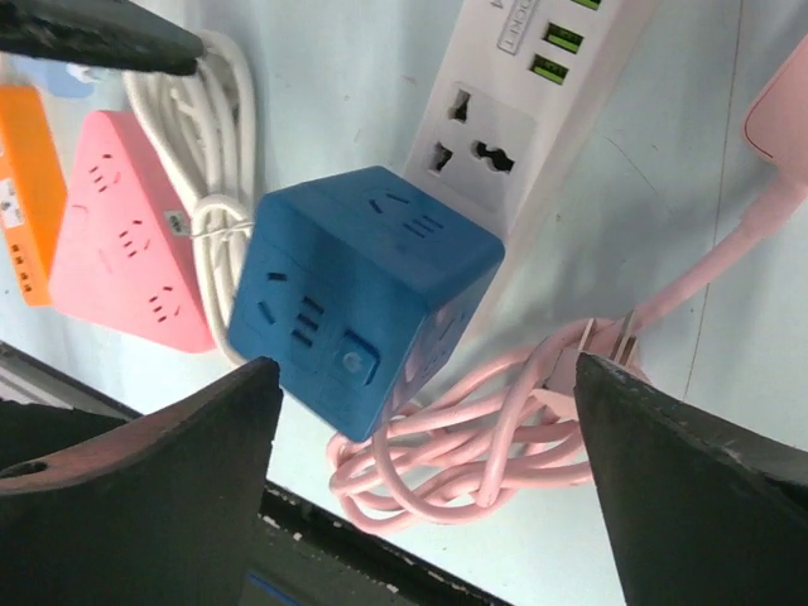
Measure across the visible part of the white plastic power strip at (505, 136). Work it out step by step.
Real size ~ 5.4 cm
Opposite edges: (431, 98), (569, 169)
Size in the image = sqrt((569 - 431)**2 + (169 - 98)**2) = 155 px
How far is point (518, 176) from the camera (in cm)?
18.0
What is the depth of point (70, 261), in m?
0.340
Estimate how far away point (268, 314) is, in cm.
16.9
